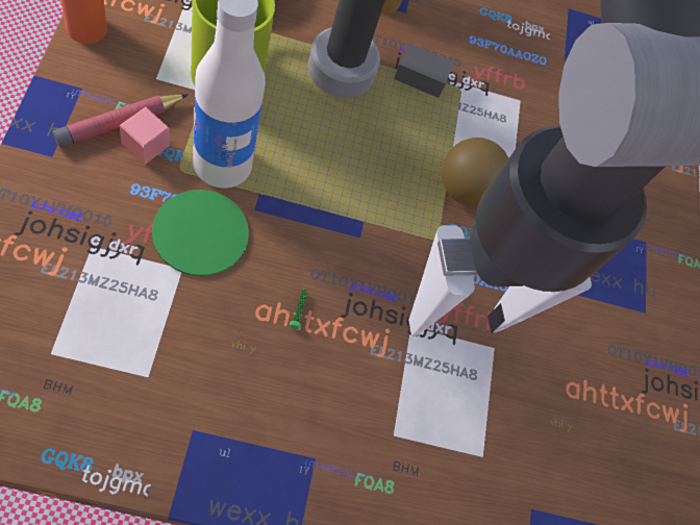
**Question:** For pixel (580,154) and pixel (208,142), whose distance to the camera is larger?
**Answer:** Pixel (208,142)

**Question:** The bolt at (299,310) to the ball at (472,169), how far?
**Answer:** 223 millimetres

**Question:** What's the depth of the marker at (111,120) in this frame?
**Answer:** 763 millimetres

